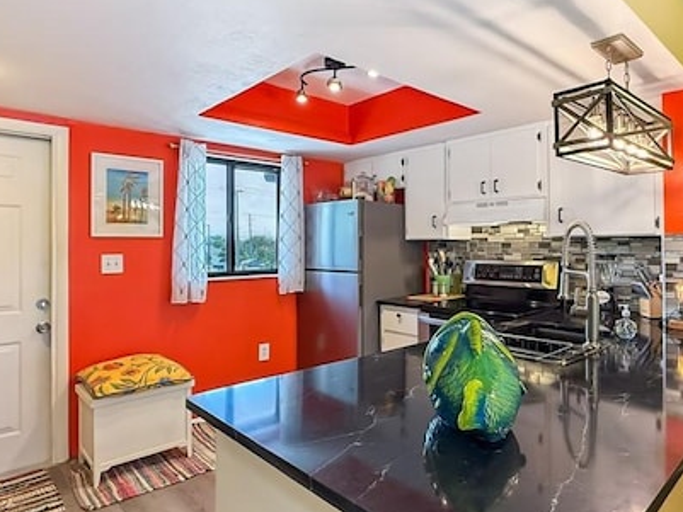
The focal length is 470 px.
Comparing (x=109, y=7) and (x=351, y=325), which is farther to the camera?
(x=351, y=325)

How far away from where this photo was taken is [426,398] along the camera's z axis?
134cm

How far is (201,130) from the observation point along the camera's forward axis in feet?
10.6

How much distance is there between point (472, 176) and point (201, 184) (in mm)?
1918

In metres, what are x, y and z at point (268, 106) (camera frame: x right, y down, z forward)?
(-0.46, -0.99, 3.16)

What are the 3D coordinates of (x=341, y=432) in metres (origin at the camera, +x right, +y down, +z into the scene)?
(0.01, 0.41, 1.11)

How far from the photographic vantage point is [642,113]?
1.49m

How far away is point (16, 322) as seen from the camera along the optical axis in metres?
2.98

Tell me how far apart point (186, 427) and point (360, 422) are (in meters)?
2.19

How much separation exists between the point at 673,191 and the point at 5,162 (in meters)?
3.69

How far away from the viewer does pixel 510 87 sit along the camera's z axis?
2.20 meters

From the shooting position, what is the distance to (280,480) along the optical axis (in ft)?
3.75

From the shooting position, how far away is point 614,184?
252 cm

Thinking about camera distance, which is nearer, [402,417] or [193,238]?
[402,417]

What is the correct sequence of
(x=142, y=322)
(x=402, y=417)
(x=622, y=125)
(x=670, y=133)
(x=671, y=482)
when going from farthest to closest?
(x=142, y=322) → (x=670, y=133) → (x=622, y=125) → (x=402, y=417) → (x=671, y=482)

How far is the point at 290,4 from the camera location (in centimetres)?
151

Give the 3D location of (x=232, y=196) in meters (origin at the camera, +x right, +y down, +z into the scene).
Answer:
(-0.84, -0.48, 3.86)

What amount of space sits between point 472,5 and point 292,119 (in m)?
2.01

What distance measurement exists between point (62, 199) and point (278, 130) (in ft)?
4.51

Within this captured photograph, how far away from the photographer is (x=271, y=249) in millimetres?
4052

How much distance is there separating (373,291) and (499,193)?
118 cm

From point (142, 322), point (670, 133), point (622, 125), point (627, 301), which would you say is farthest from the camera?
point (142, 322)

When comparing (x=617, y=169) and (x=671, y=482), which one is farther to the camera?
(x=617, y=169)
